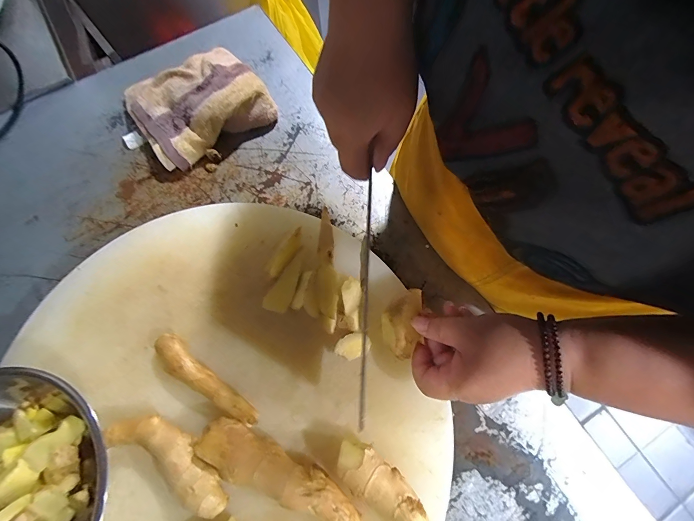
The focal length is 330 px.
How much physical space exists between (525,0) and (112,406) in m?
0.413

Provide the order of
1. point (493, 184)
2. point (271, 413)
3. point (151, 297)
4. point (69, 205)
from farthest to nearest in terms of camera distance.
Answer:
point (69, 205)
point (151, 297)
point (271, 413)
point (493, 184)

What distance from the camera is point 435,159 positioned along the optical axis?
11.54 inches

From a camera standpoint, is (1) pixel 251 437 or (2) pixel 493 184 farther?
(1) pixel 251 437

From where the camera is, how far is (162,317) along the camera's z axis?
324 mm

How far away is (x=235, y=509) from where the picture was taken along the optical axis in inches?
10.61

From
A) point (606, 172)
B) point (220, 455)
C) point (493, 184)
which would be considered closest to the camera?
point (606, 172)

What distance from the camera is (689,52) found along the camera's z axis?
11.9 cm

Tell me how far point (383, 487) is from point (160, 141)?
45.3 cm

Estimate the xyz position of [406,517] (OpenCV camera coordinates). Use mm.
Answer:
(44, 190, 244)

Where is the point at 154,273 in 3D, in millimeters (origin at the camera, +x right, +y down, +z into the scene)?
(-198, 13, 340)

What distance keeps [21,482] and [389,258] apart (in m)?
0.379

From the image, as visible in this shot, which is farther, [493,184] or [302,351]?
[302,351]

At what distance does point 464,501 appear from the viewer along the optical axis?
307mm

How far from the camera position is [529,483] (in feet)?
1.016

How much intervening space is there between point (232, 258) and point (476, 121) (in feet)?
0.845

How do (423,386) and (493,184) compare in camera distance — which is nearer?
(493,184)

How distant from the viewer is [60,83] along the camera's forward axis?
501 mm

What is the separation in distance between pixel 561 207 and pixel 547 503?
29.7cm

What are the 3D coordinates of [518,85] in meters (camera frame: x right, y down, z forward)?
(0.085, -0.086, 0.163)

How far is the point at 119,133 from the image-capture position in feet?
1.519

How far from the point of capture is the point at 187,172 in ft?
1.432

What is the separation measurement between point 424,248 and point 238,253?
0.211m
